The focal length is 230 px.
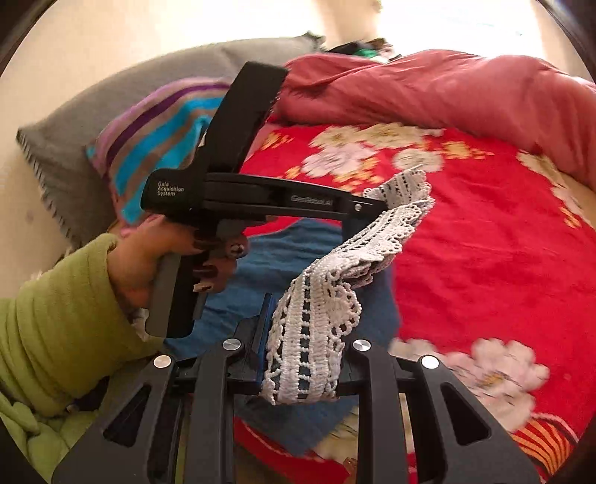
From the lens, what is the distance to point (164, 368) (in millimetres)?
62

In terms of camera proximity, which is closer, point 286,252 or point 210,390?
point 210,390

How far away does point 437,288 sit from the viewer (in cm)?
19.1

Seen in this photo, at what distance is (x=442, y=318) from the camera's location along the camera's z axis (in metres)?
0.167

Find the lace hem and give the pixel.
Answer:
(317, 335)

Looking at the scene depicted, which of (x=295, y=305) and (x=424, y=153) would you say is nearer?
(x=295, y=305)

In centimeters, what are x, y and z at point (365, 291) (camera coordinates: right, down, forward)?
(6.5, 4.2, 20.5)

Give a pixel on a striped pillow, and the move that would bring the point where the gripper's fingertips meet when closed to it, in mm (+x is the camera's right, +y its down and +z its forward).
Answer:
(156, 137), offset (-397, -344, 381)

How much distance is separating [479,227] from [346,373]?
0.280 m

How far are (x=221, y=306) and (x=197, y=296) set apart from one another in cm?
9.3

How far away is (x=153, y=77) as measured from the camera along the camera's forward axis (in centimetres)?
62.8

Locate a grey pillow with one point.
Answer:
(75, 123)

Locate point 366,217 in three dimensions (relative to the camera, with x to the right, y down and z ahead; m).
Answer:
(0.053, -0.021, 0.164)

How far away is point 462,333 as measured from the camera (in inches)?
5.85

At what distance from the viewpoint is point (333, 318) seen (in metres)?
0.091

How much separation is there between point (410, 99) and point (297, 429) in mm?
697

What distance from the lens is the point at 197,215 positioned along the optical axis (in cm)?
12.3

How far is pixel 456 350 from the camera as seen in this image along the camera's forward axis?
13.9 centimetres

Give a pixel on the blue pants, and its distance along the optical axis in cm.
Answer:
(291,253), 27.2 cm

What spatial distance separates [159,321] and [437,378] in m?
0.179

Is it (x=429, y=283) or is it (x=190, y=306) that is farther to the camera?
(x=429, y=283)

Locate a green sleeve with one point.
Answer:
(56, 328)
